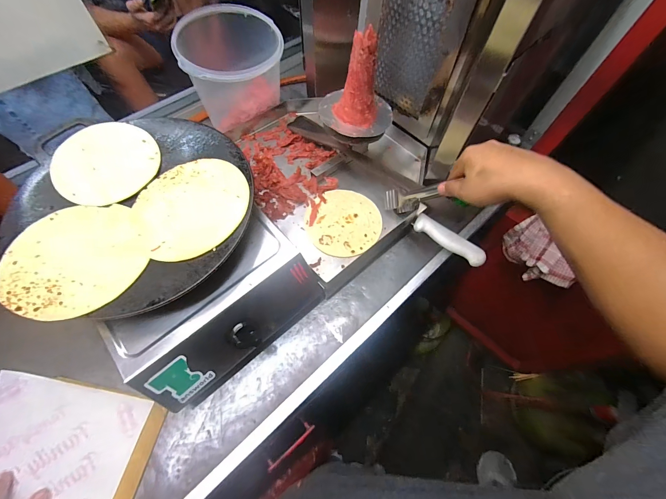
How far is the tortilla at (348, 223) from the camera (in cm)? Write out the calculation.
Edge pixels: (304, 224), (382, 224)
True size ~ 15.1 cm
Size in pixels = 382 - 304 = 78 px
Focal length ~ 280 px
Depth = focal length * true size / size in pixels = 280 * 15.1 / 78 = 54.2 cm
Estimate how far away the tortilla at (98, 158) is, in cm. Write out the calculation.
Edge pixels: (49, 164), (160, 163)
True size ~ 17.5 cm
Size in pixels = sqrt((160 - 49)**2 + (164 - 163)**2) = 111 px
Depth = focal length * true size / size in pixels = 280 * 17.5 / 111 = 44.1 cm
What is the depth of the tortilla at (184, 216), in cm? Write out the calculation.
Edge pixels: (142, 226), (250, 187)
True size ~ 17.2 cm
Size in pixels = sqrt((250 - 142)**2 + (226 - 187)**2) = 115 px
Depth = focal length * true size / size in pixels = 280 * 17.2 / 115 = 41.9 cm
